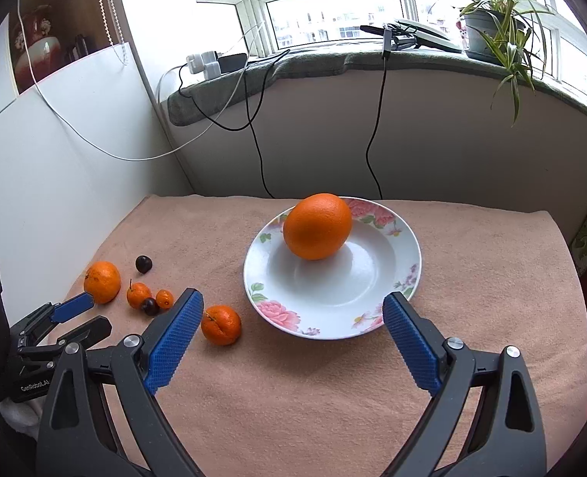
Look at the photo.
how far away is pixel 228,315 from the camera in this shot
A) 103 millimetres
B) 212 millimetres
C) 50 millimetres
B

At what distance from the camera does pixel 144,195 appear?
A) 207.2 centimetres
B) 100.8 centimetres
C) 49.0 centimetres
C

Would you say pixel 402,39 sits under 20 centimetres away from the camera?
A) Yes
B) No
B

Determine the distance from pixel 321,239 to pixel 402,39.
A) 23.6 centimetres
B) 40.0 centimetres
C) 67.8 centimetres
B

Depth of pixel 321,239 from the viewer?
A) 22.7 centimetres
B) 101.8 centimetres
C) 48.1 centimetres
A

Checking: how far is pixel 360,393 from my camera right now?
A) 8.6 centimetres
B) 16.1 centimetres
B

